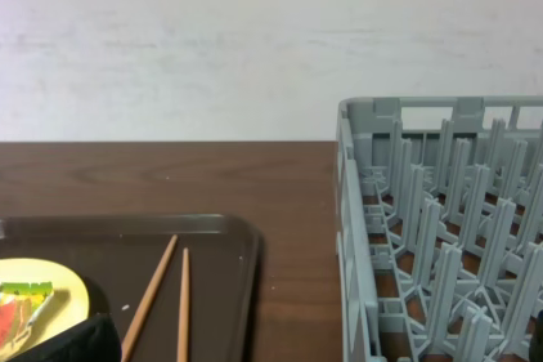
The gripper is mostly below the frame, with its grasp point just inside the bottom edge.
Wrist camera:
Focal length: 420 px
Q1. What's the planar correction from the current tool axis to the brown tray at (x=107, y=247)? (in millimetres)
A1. 200 millimeters left / 137 millimeters down

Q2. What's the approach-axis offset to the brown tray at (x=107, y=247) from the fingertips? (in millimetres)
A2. approx. 265 millimeters

